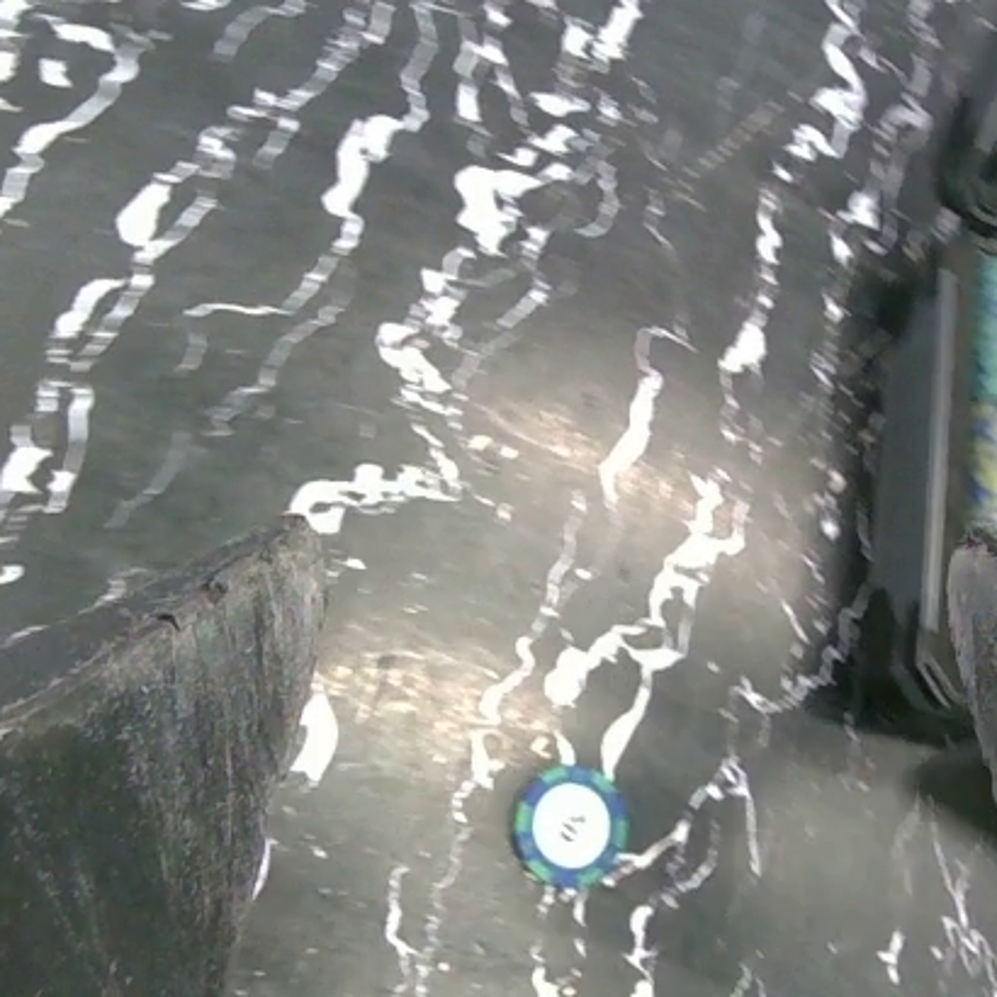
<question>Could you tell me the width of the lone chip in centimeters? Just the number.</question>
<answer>4.1</answer>
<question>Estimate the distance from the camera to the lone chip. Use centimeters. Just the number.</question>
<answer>36.0</answer>
